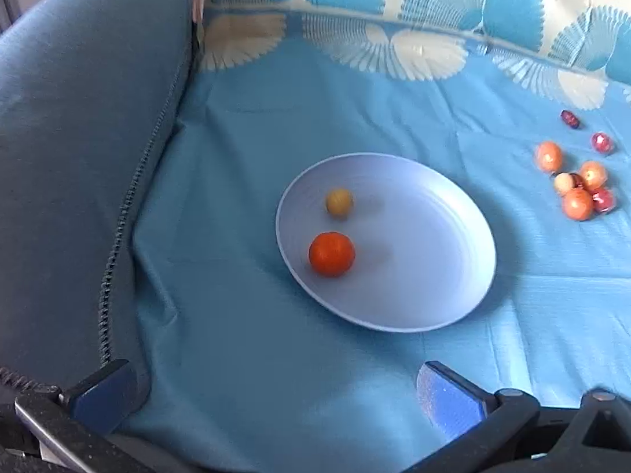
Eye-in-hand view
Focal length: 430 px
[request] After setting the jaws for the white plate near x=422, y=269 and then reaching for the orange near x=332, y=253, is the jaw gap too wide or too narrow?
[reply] too wide
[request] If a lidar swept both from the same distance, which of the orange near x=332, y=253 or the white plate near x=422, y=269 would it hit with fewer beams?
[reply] the orange
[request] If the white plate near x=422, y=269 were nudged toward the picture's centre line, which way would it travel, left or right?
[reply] left
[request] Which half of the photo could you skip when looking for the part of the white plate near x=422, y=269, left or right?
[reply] left
